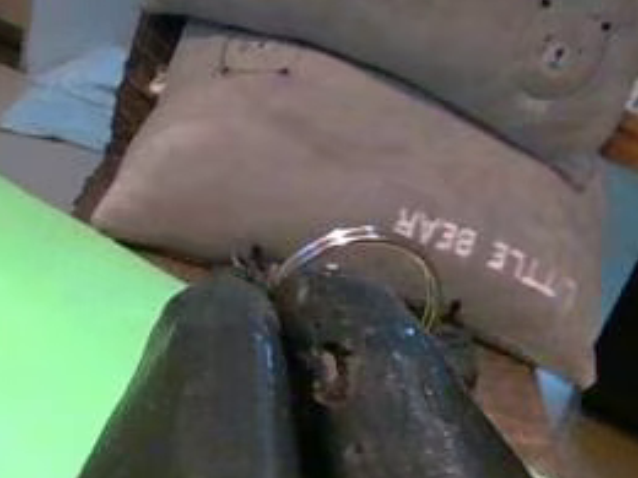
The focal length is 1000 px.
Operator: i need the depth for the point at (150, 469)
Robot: Around 6.3 cm.
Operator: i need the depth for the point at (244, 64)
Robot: Around 82.7 cm.
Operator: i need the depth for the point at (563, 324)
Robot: Around 77.7 cm.
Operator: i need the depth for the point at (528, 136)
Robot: Around 82.5 cm.
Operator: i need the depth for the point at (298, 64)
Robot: Around 82.3 cm.
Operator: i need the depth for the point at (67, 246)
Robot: Around 52.2 cm.
